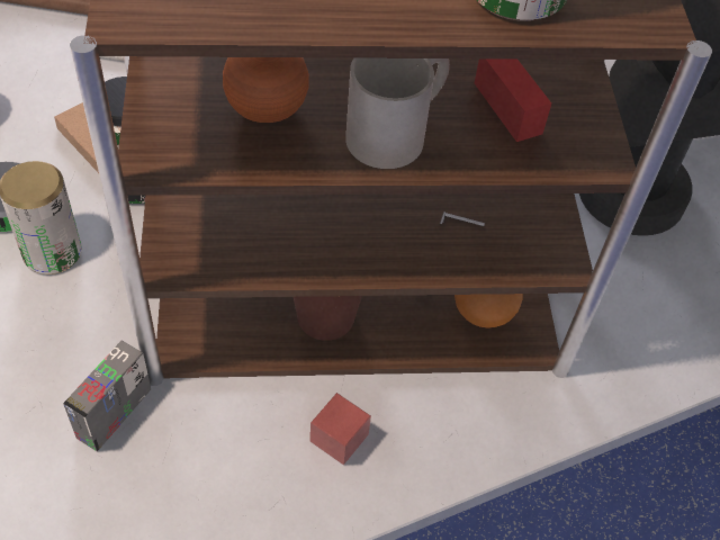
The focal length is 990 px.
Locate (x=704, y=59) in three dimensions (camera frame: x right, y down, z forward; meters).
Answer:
(0.246, -0.151, 0.706)

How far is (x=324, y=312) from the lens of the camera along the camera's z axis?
1.008 metres

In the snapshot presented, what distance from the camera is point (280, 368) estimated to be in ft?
3.418

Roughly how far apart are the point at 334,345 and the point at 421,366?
3.75 inches

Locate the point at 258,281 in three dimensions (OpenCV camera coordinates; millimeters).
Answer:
(-95, 11, 926)

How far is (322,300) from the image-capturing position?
0.987 metres

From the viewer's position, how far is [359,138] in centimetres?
80.6

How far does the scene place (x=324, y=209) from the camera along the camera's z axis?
3.224 ft

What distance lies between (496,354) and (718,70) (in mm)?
375

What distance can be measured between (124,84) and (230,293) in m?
0.313

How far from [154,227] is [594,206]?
1.757 feet

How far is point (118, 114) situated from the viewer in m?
1.062

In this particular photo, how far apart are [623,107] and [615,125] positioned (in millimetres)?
242

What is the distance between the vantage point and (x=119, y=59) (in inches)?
51.58

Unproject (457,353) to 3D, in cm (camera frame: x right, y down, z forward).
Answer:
(10.5, 9.0, 106.5)

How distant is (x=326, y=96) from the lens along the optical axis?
86.8 centimetres

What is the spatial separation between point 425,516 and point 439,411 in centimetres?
11.7

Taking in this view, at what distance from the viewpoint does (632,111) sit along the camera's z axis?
3.529ft
